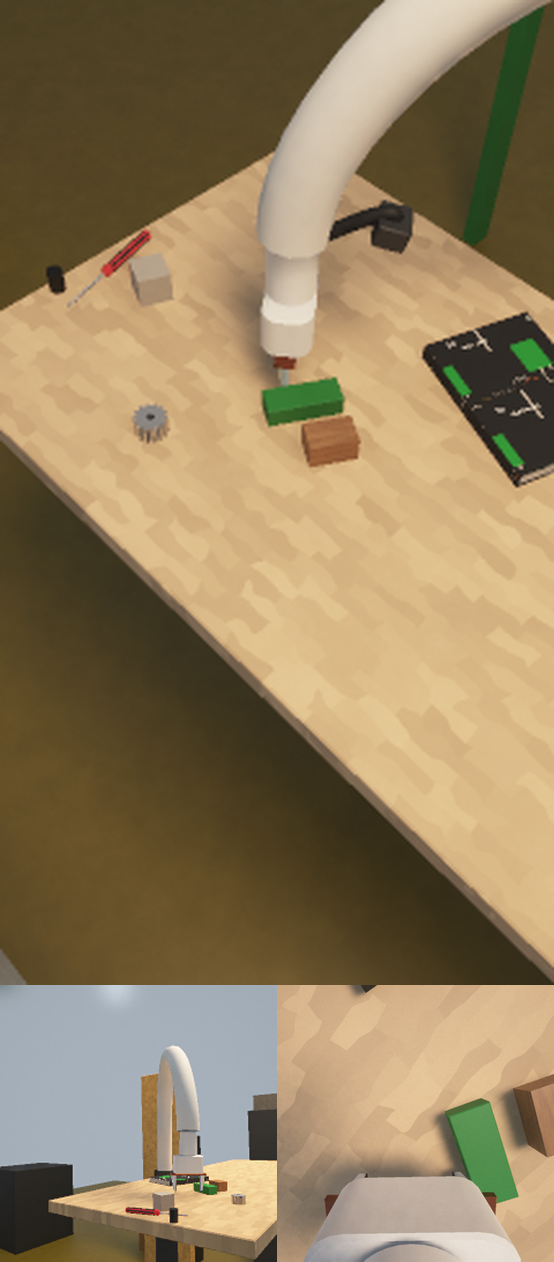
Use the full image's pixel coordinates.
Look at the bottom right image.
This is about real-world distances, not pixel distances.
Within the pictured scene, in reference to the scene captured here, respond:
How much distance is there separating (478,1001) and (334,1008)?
10.0 cm

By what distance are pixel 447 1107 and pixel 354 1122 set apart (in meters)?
0.073

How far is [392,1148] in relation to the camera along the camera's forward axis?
18.3 cm

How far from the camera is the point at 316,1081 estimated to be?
171mm

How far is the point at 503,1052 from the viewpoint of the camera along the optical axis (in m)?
0.167

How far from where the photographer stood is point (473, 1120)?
0.155m

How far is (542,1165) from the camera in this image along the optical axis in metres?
0.186

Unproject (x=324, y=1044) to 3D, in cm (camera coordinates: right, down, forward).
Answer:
(-6.6, -5.7, 16.6)

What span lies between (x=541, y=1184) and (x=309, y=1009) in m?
0.222

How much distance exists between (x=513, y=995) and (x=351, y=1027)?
0.113 meters

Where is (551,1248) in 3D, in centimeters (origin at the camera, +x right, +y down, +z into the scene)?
(11.7, 10.7, 20.3)

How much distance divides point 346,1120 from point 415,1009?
0.096 m

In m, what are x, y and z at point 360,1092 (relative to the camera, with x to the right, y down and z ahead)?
(-0.042, -0.024, 0.173)

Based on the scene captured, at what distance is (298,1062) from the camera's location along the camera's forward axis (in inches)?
6.62

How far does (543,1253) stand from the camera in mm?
204

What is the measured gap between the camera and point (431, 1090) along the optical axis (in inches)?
6.81

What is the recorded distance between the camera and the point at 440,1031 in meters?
0.164
